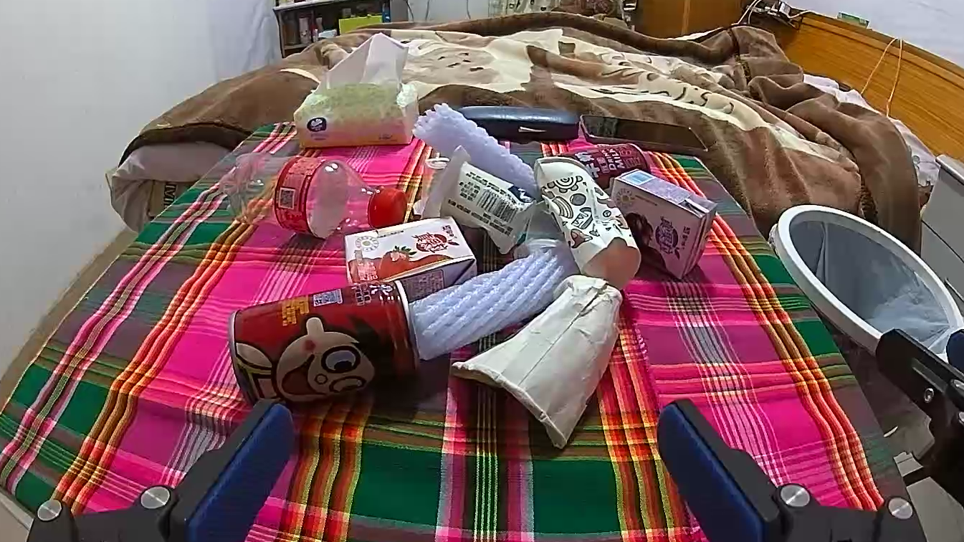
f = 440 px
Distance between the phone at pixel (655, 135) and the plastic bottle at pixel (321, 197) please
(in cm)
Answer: 40.6 cm
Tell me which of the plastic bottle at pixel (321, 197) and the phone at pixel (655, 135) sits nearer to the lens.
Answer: the plastic bottle
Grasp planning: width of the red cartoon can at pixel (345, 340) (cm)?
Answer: 4.8 cm
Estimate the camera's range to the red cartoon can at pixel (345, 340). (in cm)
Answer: 18.6 cm
